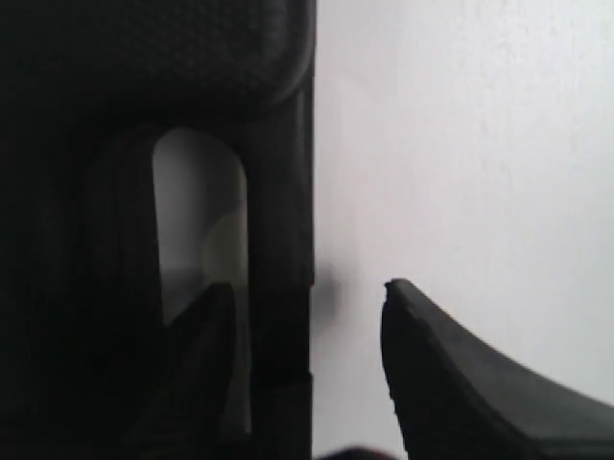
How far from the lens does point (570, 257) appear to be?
0.139 m

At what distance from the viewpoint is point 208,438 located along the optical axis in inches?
3.72

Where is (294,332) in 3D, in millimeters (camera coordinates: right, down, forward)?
(-2, 26, 101)

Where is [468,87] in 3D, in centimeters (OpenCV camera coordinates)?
(4.3, -3.2, 12.5)

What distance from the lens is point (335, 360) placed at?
14.4 centimetres

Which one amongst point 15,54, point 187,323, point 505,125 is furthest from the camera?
point 505,125

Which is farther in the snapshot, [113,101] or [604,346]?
[604,346]

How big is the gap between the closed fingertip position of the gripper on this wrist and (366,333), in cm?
2.8

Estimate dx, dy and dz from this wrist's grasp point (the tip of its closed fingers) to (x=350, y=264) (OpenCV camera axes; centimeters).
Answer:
(1.1, -1.6, 1.6)

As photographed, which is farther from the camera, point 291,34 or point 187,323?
point 187,323

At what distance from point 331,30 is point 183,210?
0.061 metres

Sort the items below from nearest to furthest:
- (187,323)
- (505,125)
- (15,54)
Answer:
(15,54) < (187,323) < (505,125)

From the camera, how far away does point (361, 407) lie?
5.85 inches

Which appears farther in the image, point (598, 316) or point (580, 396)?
point (598, 316)

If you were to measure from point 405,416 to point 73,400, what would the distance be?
68 mm

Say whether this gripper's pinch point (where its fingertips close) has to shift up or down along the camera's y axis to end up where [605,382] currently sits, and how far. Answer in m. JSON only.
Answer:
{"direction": "down", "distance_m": 0.023}

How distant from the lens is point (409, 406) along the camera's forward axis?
10.0cm

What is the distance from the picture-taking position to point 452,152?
12.9 centimetres

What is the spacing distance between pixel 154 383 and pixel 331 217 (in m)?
0.072

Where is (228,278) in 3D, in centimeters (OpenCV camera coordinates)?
(-2.2, 2.0, 13.4)

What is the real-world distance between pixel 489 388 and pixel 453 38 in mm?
88

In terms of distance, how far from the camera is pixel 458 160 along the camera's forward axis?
13.0cm

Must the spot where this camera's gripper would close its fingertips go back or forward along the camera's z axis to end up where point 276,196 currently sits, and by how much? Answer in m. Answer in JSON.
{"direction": "back", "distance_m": 0.029}

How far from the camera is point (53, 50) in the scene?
68 mm

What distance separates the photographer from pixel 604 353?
147 mm

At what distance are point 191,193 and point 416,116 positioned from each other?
6.4 cm

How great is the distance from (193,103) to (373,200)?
7.0 cm
